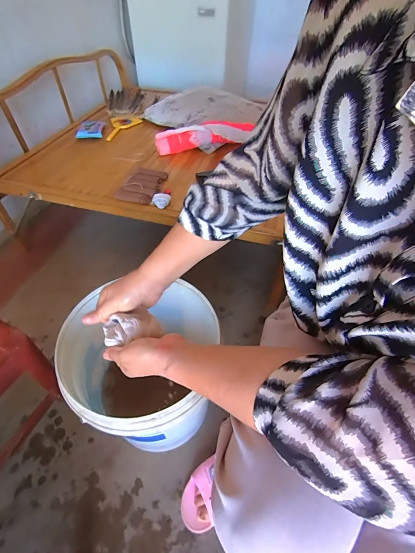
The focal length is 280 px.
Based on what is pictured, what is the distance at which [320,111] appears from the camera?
20.2 cm

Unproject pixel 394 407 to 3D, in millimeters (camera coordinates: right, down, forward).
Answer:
(118, 83, 179)

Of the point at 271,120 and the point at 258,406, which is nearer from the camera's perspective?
the point at 258,406

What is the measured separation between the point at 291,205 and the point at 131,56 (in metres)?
1.815

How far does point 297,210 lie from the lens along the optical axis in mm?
249

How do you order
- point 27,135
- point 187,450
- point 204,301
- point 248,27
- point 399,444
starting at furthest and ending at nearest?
point 248,27
point 27,135
point 187,450
point 204,301
point 399,444

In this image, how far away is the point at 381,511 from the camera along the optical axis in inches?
7.77

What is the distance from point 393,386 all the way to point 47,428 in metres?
0.797

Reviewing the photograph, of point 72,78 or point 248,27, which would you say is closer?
point 72,78

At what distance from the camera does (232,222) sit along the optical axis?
368 mm

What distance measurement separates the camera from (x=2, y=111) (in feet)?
2.928

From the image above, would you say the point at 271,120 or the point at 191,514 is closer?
the point at 271,120

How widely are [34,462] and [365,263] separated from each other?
81.2 centimetres

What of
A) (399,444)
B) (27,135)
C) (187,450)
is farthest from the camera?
(27,135)

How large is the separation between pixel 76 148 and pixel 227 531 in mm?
1170

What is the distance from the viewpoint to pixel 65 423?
713 mm

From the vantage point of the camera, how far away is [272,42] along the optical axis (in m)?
1.763

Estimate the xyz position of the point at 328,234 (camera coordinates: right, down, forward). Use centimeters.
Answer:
(10.6, -3.7, 24.9)

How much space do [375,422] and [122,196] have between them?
2.506 feet

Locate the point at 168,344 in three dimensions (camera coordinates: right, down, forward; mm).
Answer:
(-50, 87, 366)

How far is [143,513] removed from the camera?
594mm

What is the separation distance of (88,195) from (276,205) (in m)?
0.675

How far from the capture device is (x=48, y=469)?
651 mm
